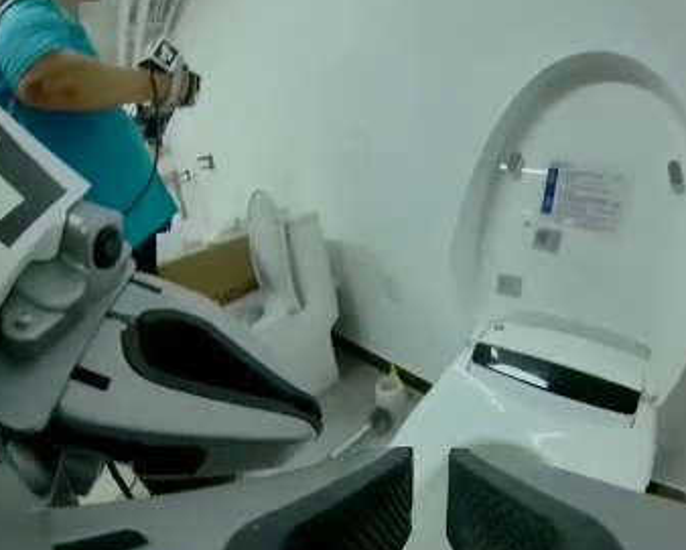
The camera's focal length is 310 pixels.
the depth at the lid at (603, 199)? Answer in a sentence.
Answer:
Along the camera's viewing axis, the lid at (603, 199) is 37 cm out.
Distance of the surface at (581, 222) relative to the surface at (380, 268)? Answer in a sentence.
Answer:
The vector from the surface at (380, 268) to the surface at (581, 222) has a length of 71 cm.
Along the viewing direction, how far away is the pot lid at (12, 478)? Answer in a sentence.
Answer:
There isn't a pot lid in this view.
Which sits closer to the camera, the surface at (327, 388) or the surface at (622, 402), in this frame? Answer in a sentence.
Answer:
When the surface at (327, 388) and the surface at (622, 402) are compared by distance to the camera, the closer is the surface at (622, 402).
